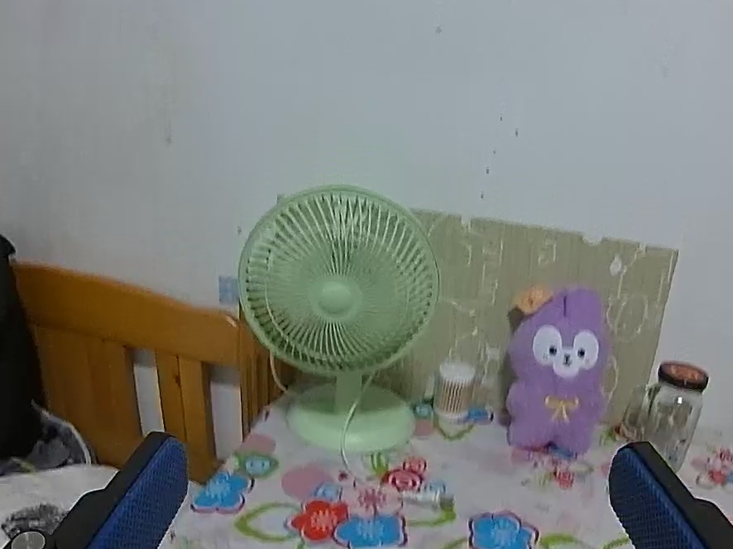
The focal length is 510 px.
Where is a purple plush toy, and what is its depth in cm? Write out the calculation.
Pixel: (558, 350)
Edges: (551, 444), (563, 289)
Apparent span = sqrt((563 - 551)^2 + (444 - 289)^2) = 155 px
True span: about 21.2 cm
Distance = focal length * true span / apparent span = 510 * 21.2 / 155 = 69.8 cm
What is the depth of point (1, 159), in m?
0.79
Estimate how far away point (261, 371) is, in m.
0.75
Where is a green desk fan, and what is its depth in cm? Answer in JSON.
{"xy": [337, 268], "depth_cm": 51.4}
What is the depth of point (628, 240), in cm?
67.4
